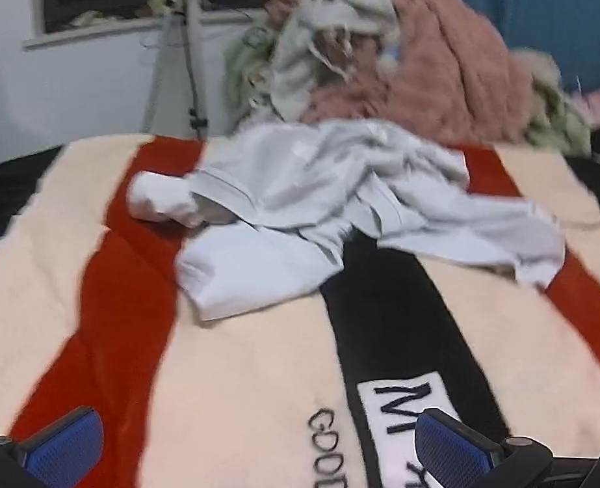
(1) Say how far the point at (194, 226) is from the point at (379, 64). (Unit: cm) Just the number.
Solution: 91.0
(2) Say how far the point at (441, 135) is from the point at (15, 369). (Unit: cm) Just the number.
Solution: 101.5
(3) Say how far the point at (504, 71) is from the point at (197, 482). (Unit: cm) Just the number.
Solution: 123.2
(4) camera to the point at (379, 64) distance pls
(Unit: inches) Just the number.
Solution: 46.1
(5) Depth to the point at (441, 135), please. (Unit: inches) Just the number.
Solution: 42.5
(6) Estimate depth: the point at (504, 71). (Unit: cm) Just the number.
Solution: 113.3
